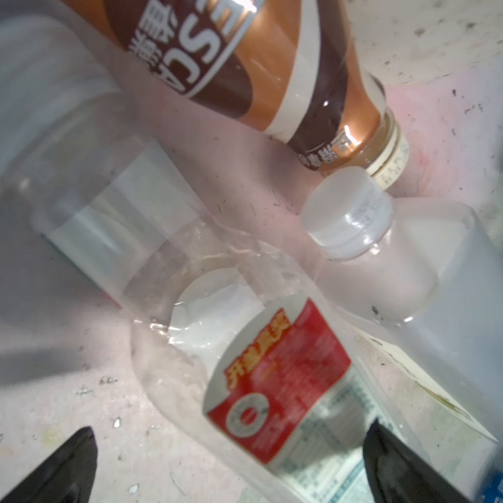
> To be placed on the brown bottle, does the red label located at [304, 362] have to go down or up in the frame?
Up
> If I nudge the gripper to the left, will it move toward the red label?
No
